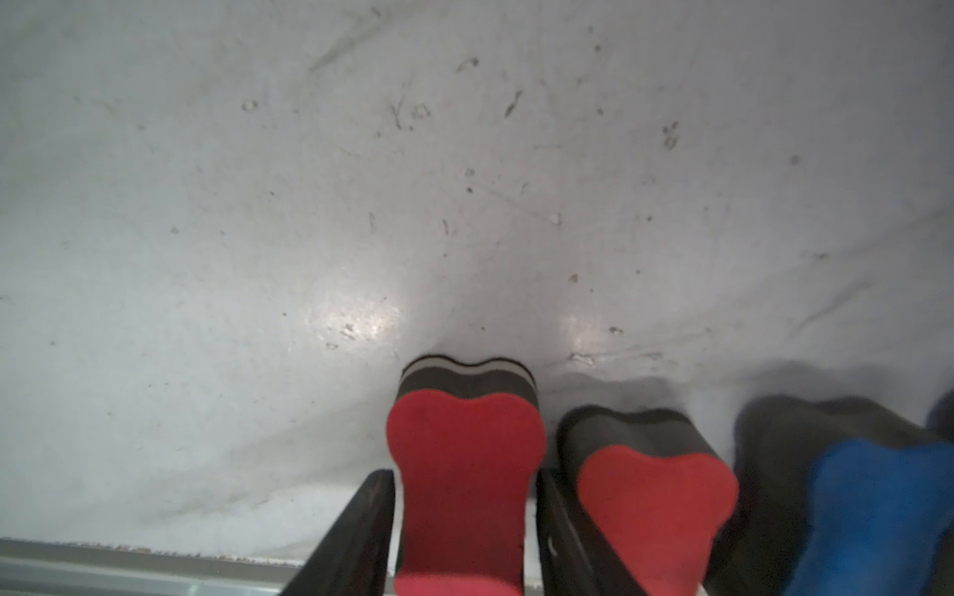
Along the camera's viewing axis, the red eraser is 0.08 m out.
